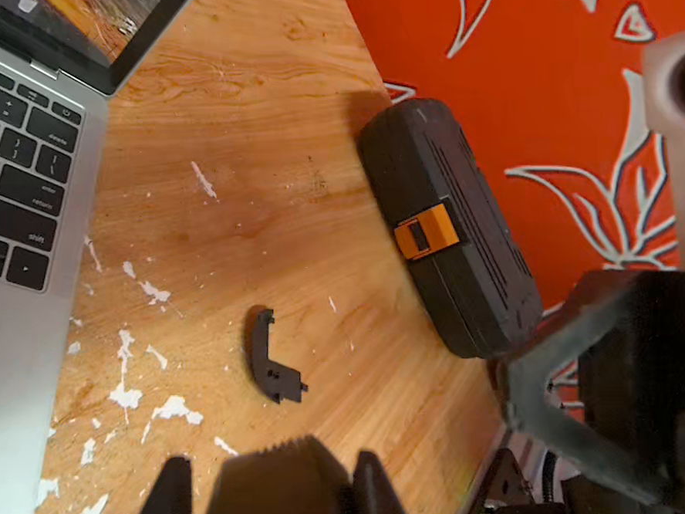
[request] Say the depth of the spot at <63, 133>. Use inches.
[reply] Somewhere near 10.1 inches.
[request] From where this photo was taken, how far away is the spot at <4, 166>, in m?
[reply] About 0.226 meters.
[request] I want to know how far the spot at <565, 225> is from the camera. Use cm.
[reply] Around 69.6 centimeters.
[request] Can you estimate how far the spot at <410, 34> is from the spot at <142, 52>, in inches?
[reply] About 20.7 inches, straight-line.
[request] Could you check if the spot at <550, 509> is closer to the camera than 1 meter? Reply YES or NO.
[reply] YES
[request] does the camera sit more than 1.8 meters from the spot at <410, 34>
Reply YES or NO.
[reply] NO
